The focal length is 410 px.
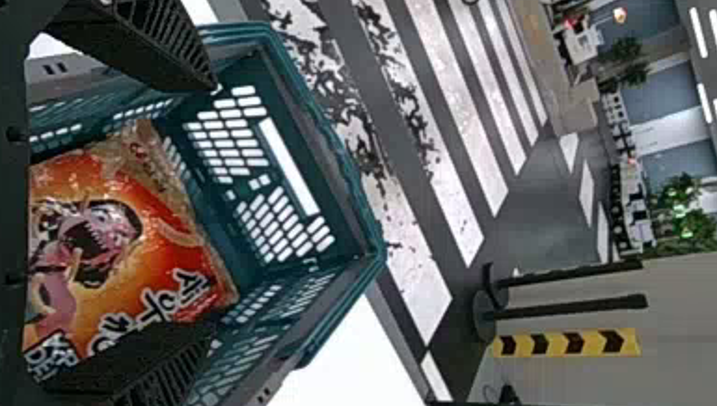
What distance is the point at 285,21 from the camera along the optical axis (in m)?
1.730

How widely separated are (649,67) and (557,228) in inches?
358.34

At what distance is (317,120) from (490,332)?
2468mm

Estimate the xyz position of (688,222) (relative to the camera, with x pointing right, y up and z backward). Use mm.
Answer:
(7001, -415, -8346)

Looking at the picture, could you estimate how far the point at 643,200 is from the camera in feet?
27.619

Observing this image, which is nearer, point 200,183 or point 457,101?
point 200,183

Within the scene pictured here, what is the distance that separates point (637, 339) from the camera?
2.029m

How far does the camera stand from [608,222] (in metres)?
7.842

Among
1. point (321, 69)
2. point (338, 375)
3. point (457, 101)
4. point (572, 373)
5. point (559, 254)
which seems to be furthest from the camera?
point (559, 254)

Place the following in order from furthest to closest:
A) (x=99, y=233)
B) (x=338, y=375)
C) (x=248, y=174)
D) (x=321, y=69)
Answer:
(x=321, y=69) > (x=338, y=375) > (x=248, y=174) > (x=99, y=233)

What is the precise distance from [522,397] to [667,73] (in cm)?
1171.1

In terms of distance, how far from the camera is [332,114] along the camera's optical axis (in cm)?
182.7

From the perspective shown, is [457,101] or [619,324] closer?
[619,324]

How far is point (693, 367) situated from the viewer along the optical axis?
1.911m

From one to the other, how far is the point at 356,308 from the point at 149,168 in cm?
30.4

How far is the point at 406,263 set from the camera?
2.007 meters

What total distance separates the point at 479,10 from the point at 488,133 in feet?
5.268

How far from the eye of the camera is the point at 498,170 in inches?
134.87

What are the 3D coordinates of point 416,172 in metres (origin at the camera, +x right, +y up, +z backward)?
(0.329, 0.175, -2.302)

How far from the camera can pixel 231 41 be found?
0.266 meters

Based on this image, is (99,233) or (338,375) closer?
(99,233)

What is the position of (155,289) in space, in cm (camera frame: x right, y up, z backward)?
(-14.6, -6.2, -29.2)

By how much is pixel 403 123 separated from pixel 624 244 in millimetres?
7484
